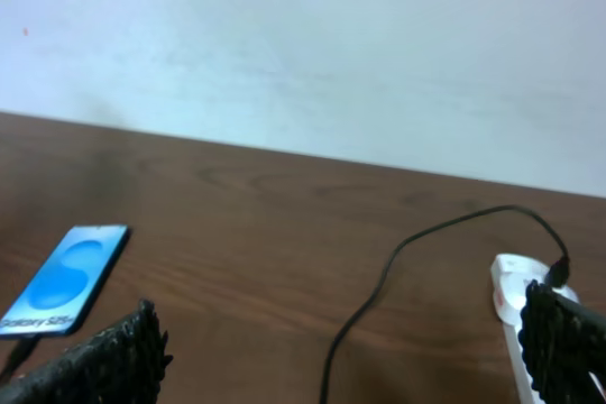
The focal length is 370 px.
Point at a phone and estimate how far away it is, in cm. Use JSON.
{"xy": [48, 310], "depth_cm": 36.1}
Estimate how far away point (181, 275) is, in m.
0.418
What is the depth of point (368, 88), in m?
0.564
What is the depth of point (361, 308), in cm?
38.5
